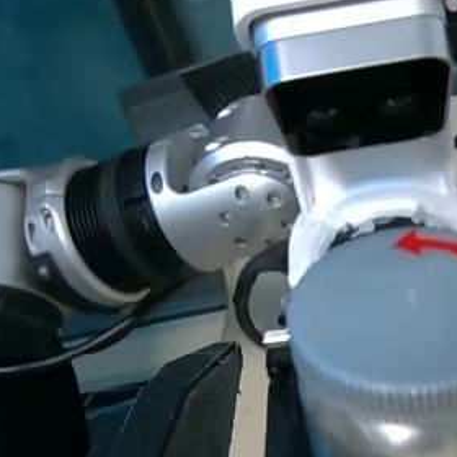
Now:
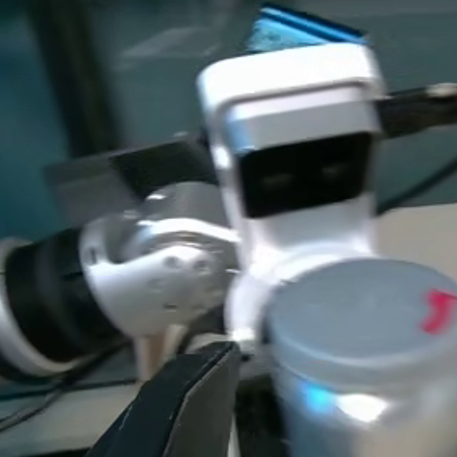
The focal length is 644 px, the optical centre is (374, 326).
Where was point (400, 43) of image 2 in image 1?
out of view
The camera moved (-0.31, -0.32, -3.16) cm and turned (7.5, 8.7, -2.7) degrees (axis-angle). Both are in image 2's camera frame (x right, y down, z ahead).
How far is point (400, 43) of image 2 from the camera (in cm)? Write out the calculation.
Match in image 1: out of view, so can't triangulate
Depth by eye ≈ 129.2 cm
